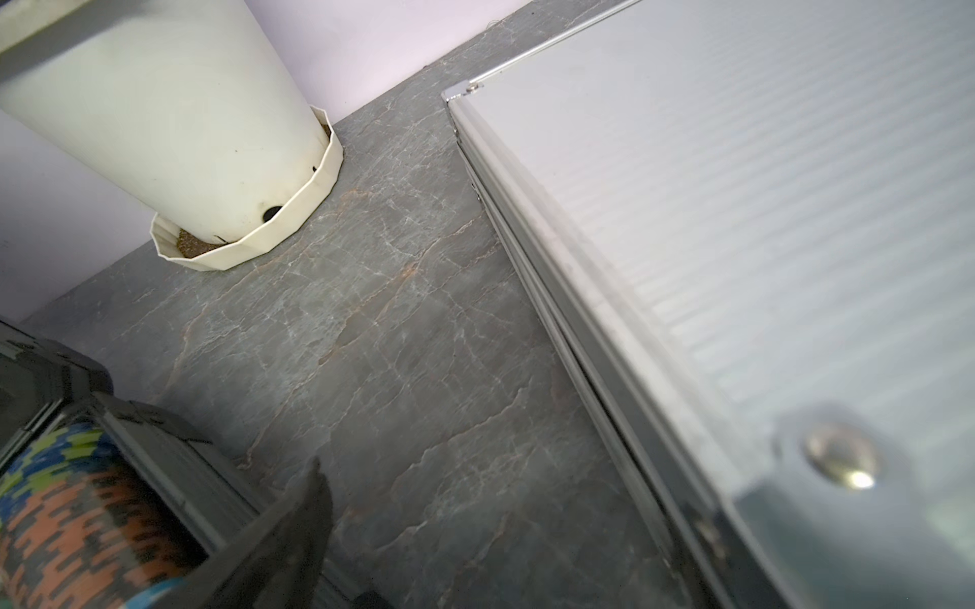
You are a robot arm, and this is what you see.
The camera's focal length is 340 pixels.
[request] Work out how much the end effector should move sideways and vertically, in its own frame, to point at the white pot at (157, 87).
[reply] Left: 17.6 cm, then up: 10.1 cm
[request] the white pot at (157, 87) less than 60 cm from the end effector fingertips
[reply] Yep
